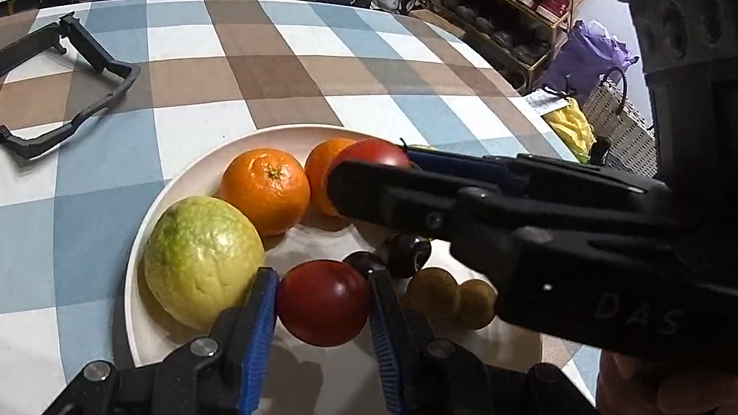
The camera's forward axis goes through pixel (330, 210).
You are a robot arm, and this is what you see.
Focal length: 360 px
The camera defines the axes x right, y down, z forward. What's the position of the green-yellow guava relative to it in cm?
-3.9, 2.5, 11.2
